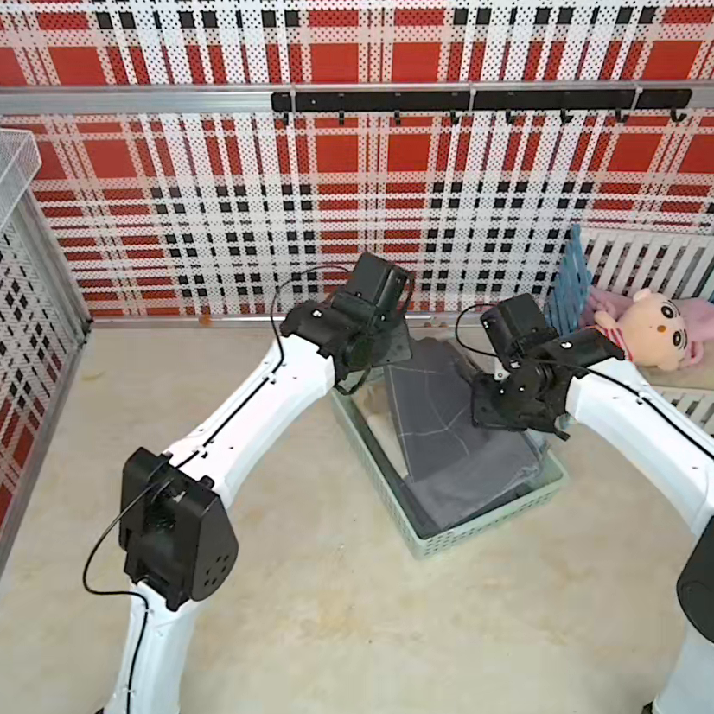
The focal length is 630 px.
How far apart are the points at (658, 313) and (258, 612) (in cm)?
75.2
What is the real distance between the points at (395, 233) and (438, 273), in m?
0.14
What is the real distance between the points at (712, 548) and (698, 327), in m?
0.67
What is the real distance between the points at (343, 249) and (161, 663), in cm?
78.5
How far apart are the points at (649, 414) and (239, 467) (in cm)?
36.2
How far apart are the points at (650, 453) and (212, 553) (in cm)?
38.4
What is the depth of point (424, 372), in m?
0.95
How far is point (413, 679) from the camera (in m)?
0.83
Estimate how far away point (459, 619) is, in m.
0.87
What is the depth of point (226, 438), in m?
0.56
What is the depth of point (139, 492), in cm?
53.5
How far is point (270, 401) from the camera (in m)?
0.58
